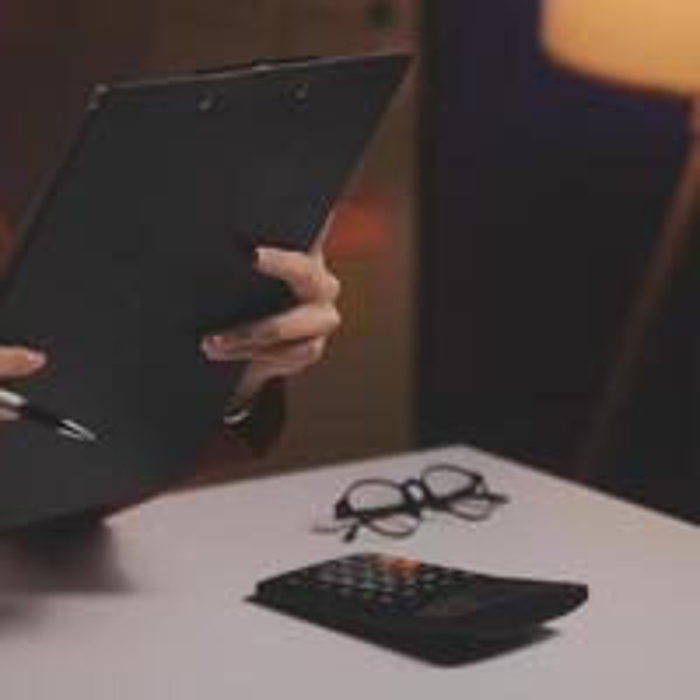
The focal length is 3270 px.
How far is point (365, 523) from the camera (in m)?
1.858
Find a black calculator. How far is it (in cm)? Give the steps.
Location: (421, 603)
Opposite edges: (250, 596), (572, 610)
Size in pixels = √((572 − 250)² + (610 − 596)²) = 322 px
True size ≈ 16.4 cm
Depth = focal length × true size ÷ size in pixels = 3270 × 16.4 ÷ 322 = 166.5 cm
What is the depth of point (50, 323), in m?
1.556
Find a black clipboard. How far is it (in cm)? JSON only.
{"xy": [148, 278], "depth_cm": 159.6}
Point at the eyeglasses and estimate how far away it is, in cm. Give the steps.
Location: (411, 502)
Opposite edges: (323, 526), (509, 498)
Size in pixels = √((509 − 323)² + (526 − 498)²) = 188 px
True size ≈ 11.0 cm
Depth = focal length × true size ÷ size in pixels = 3270 × 11.0 ÷ 188 = 191.3 cm
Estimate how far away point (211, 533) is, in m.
1.825
